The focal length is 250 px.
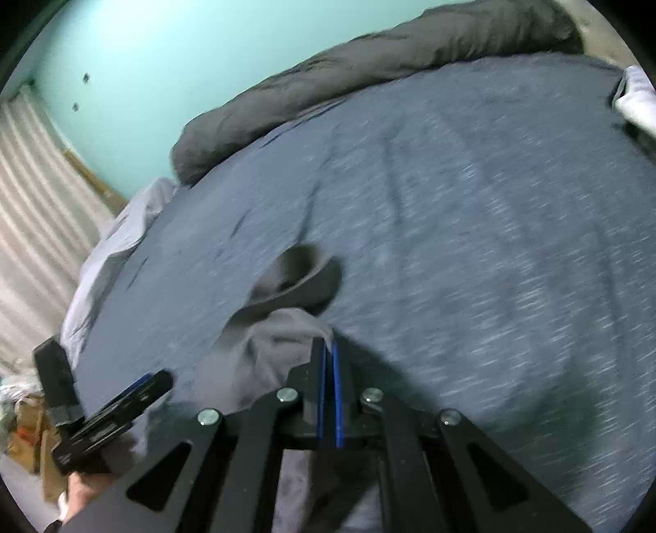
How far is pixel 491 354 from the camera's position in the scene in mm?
126

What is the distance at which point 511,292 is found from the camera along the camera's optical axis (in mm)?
138

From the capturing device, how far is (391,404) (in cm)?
7.2

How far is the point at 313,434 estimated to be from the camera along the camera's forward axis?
0.065 metres

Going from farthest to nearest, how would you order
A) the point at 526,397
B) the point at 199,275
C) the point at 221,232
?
the point at 221,232 → the point at 199,275 → the point at 526,397

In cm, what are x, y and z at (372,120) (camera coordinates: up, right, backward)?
(32.5, 9.1, -42.9)

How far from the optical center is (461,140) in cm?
25.6

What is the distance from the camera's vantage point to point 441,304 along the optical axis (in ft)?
0.533

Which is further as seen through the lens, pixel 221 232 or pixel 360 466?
pixel 221 232

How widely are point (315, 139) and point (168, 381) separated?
20.90 inches

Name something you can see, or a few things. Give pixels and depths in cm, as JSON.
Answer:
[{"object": "grey garment", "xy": [283, 328], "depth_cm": 17.7}, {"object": "bedspread", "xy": [472, 205], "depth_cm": 19.3}]

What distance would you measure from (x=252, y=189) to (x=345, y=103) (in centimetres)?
40.0

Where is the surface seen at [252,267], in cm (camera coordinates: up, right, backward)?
(1.7, -9.3, -30.2)

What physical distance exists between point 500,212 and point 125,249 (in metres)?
1.264

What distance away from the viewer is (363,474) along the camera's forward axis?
11.8 centimetres

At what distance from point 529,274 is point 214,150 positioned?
1027mm

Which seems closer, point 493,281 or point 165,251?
point 493,281

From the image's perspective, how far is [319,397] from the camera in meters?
0.077
